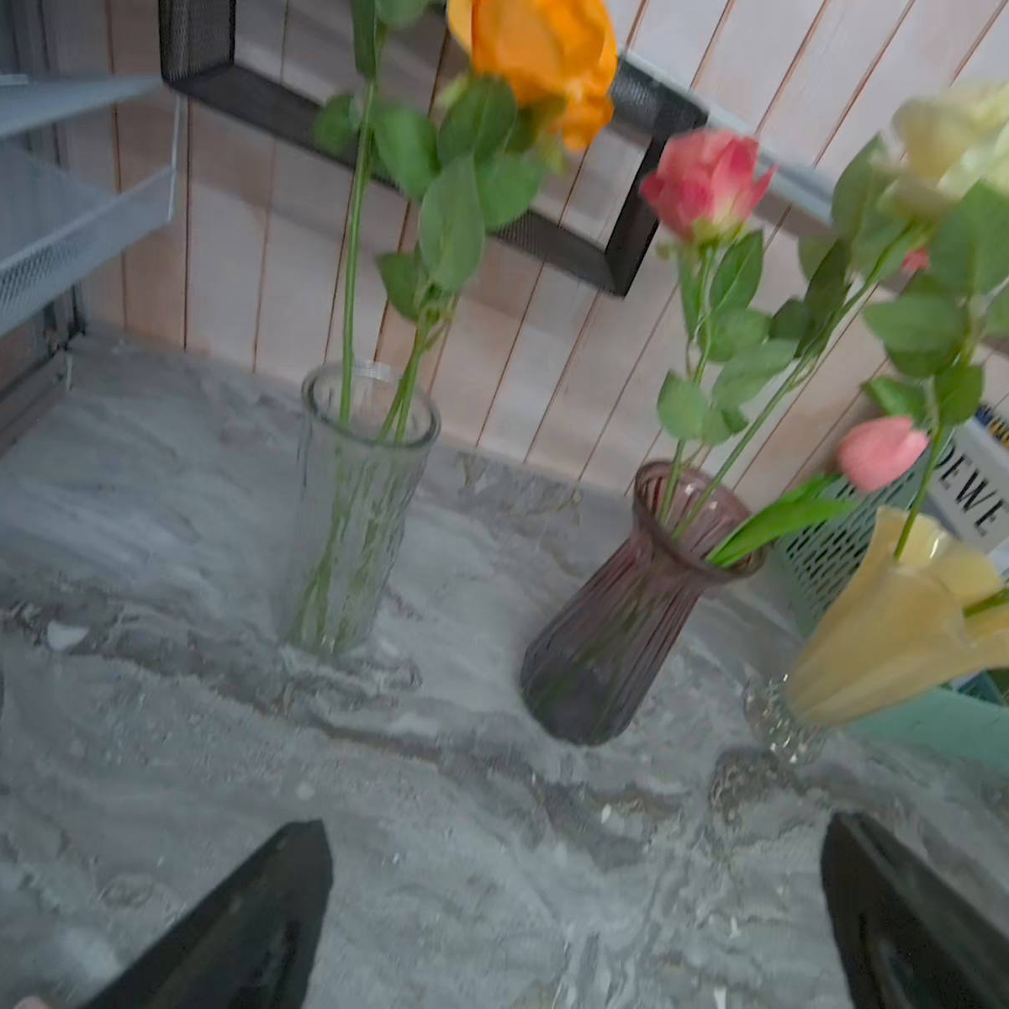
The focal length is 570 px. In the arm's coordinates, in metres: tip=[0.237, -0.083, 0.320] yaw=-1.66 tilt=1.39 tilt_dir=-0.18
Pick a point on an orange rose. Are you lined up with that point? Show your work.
Orange rose: at (548, 44)
Going straight down, the gripper lands: below the image
Error right in the image ≈ -0.049 m
Error up in the image ≈ 0.296 m
Image right, in the arm's axes = (cos(yaw), sin(yaw)) = (cos(-1.66), sin(-1.66)) = (-0.089, -0.996)
Image up, in the arm's axes = (-sin(yaw), cos(yaw)) = (0.996, -0.089)
Move = error right × image right + error up × image up = -0.049 × (-0.089, -0.996) + 0.296 × (0.996, -0.089) = (0.299, 0.022) m
Goal = tip + move = (0.237, -0.083) + (0.299, 0.022) = (0.536, -0.061) m
Distance to move = √(0.299² + 0.022²) = 0.300 m
Lined up (within 0.02 m)? 0.300 ≥ 0.02, so no
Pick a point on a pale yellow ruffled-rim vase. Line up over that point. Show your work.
Pale yellow ruffled-rim vase: at (895, 639)
Going straight down, the gripper lands: below the image
Error right in the image ≈ 0.325 m
Error up in the image ≈ 0.240 m
Image right, in the arm's axes = (cos(yaw), sin(yaw)) = (cos(-1.66), sin(-1.66)) = (-0.089, -0.996)
Image up, in the arm's axes = (-sin(yaw), cos(yaw)) = (0.996, -0.089)
Move = error right × image right + error up × image up = 0.325 × (-0.089, -0.996) + 0.240 × (0.996, -0.089) = (0.210, -0.345) m
Goal = tip + move = (0.237, -0.083) + (0.210, -0.345) = (0.447, -0.428) m
Distance to move = √(0.210² + (-0.345)²) = 0.404 m
Lined up before moving (within 0.02 m)? 0.404 ≥ 0.02, so no
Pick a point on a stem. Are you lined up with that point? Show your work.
Stem: at (363, 145)
Going straight down, the gripper lands: below the image
Error right in the image ≈ -0.122 m
Error up in the image ≈ 0.302 m
Image right, in the arm's axes = (cos(yaw), sin(yaw)) = (cos(-1.66), sin(-1.66)) = (-0.089, -0.996)
Image up, in the arm's axes = (-sin(yaw), cos(yaw)) = (0.996, -0.089)
Move = error right × image right + error up × image up = -0.122 × (-0.089, -0.996) + 0.302 × (0.996, -0.089) = (0.312, 0.095) m
Goal = tip + move = (0.237, -0.083) + (0.312, 0.095) = (0.549, 0.012) m
Distance to move = √(0.312² + 0.095²) = 0.326 m
Lined up (within 0.02 m)? 0.326 ≥ 0.02, so no
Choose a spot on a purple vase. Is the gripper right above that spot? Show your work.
Purple vase: at (593, 660)
Going straight down, the gripper lands: below the image
Error right in the image ≈ 0.107 m
Error up in the image ≈ 0.216 m
Image right, in the arm's axes = (cos(yaw), sin(yaw)) = (cos(-1.66), sin(-1.66)) = (-0.089, -0.996)
Image up, in the arm's axes = (-sin(yaw), cos(yaw)) = (0.996, -0.089)
Move = error right × image right + error up × image up = 0.107 × (-0.089, -0.996) + 0.216 × (0.996, -0.089) = (0.206, -0.126) m
Goal = tip + move = (0.237, -0.083) + (0.206, -0.126) = (0.443, -0.209) m
Distance to move = √(0.206² + (-0.126)²) = 0.241 m
Lined up (within 0.02 m)? 0.241 ≥ 0.02, so no
